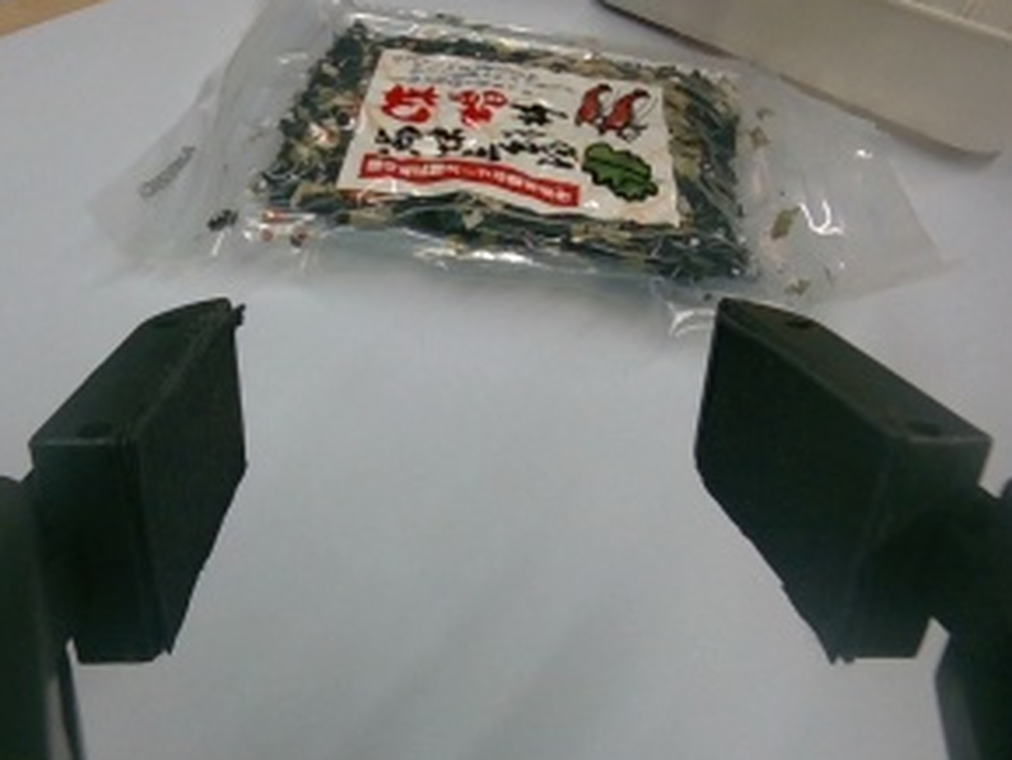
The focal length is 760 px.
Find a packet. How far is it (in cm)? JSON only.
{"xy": [449, 141], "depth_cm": 28.2}
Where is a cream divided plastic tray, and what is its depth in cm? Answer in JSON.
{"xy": [950, 47], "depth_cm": 29.5}
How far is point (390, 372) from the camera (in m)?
0.233
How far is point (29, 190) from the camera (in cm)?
27.7
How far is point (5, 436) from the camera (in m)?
0.210
